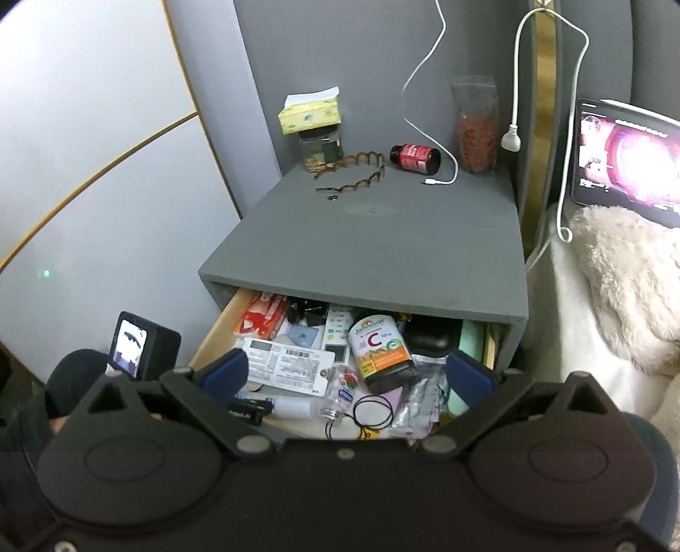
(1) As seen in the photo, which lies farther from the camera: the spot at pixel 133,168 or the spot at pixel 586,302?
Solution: The spot at pixel 133,168
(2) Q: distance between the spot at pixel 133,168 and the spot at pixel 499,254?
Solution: 647 millimeters
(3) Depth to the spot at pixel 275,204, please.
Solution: 623 millimeters
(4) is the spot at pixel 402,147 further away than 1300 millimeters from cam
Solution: No
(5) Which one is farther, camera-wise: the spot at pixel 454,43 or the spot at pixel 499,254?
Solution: The spot at pixel 454,43
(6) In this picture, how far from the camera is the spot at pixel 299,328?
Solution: 539 millimeters
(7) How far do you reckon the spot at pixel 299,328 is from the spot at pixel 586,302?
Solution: 460 millimeters
